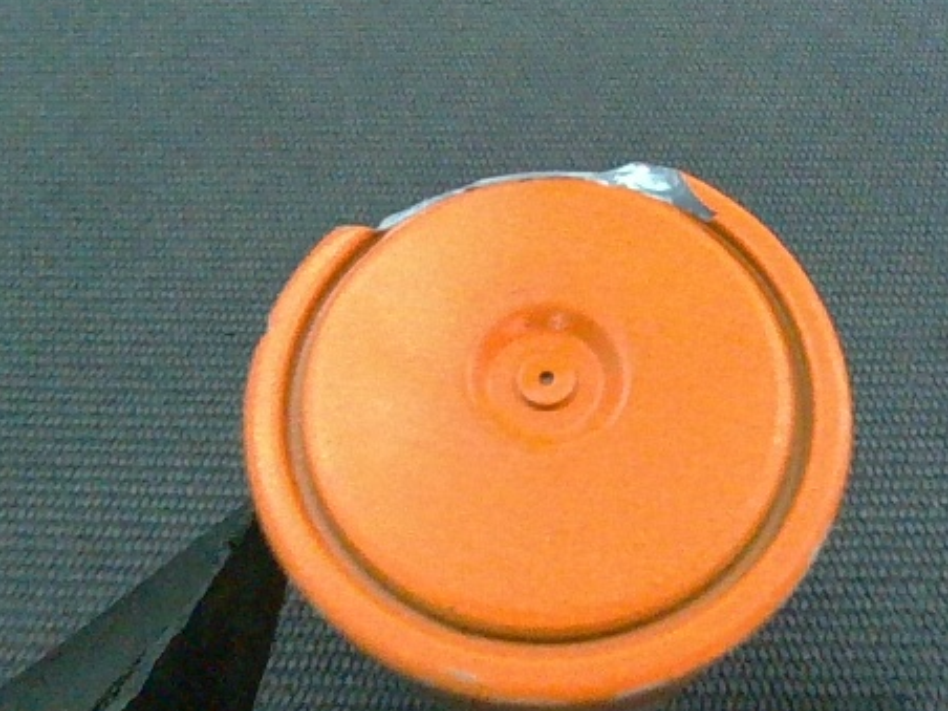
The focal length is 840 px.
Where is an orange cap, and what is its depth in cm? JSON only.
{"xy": [548, 422], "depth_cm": 6.8}
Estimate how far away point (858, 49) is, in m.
0.20
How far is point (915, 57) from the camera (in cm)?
20.0
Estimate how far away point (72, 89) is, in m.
0.19
